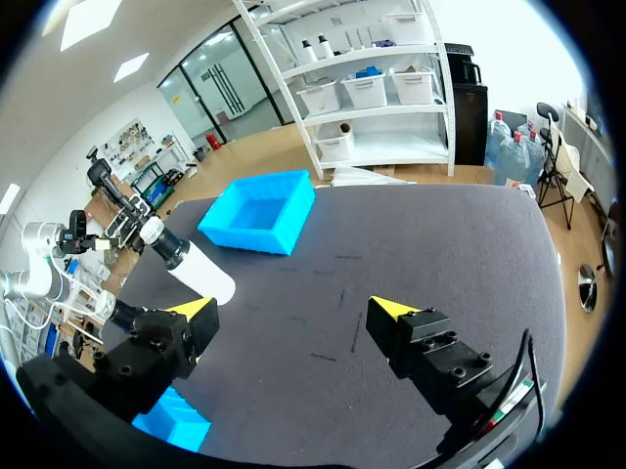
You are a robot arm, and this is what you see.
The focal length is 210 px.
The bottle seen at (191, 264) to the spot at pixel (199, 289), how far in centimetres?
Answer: 5.6 cm
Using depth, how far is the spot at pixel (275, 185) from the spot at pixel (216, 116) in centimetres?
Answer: 418.2 cm
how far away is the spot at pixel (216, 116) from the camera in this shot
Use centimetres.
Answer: 357.9 cm
